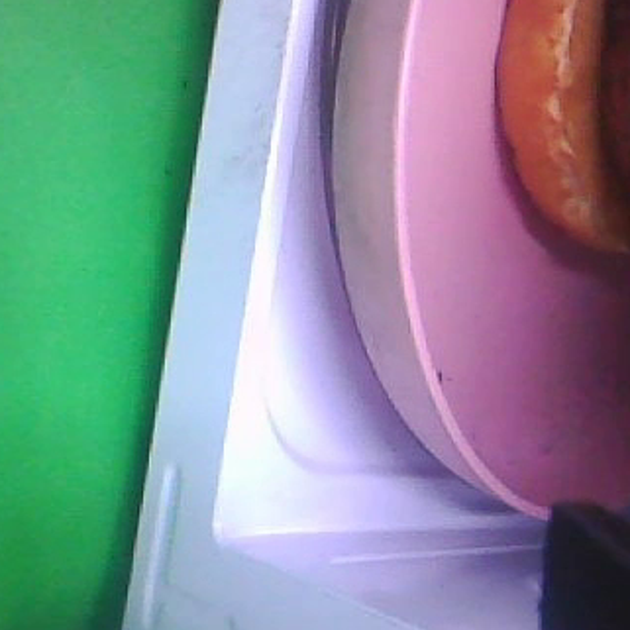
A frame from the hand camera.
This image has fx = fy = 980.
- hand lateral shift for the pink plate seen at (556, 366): 12 cm to the right
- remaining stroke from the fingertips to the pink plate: 18 cm
